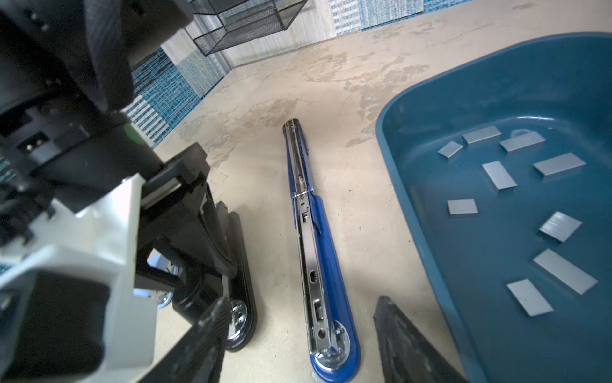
For the staples to be kept by the crop, which half of the frame should be trimmed off, left or right?
left
Would you need to subtract from the single teal tray at (x=546, y=82)'s x-coordinate to reach the centre's x?
yes
In the camera's view, shifting the gripper which way, right or left, would narrow the sideways gap to the staples?
right
Would the horizontal pixel coordinate of the centre be smaller than that of the single teal tray at (x=546, y=82)?
yes
